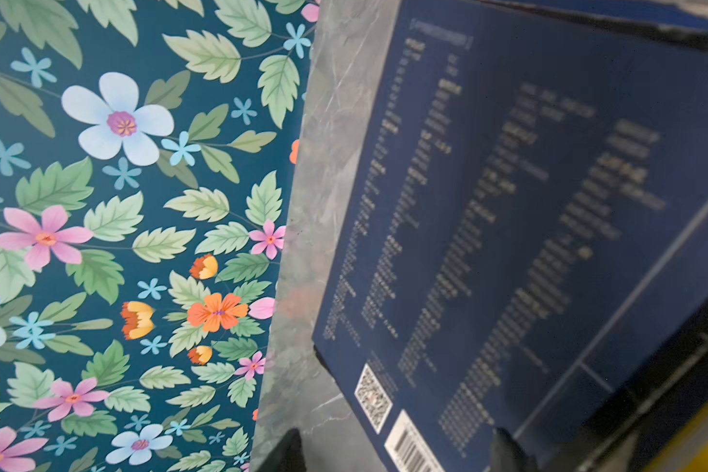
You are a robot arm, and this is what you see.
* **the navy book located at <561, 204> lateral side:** right
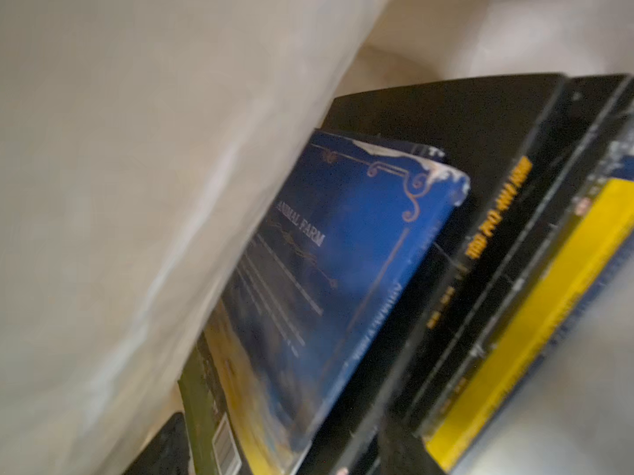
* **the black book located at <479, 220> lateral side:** right
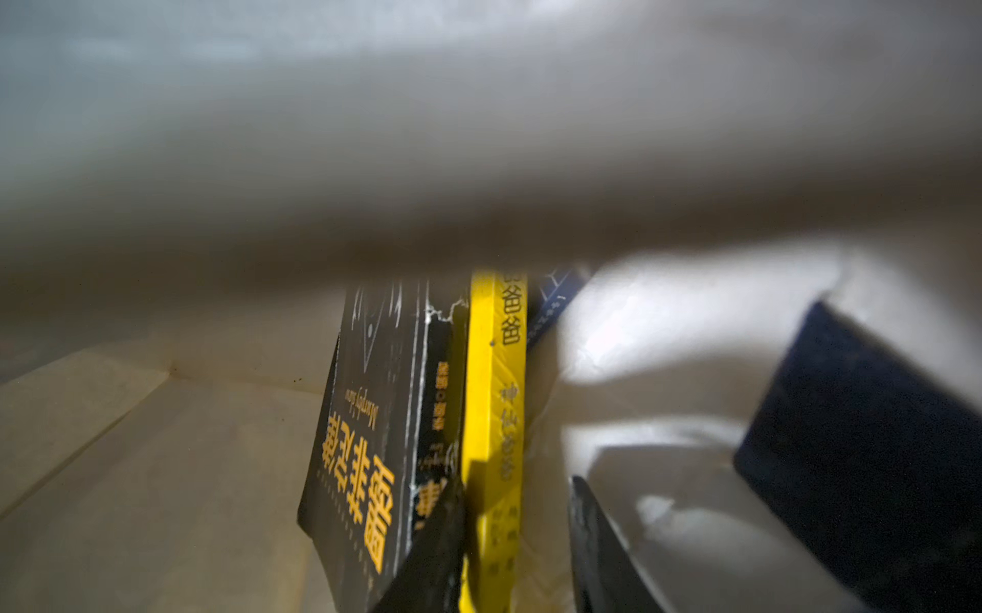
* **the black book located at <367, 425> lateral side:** left
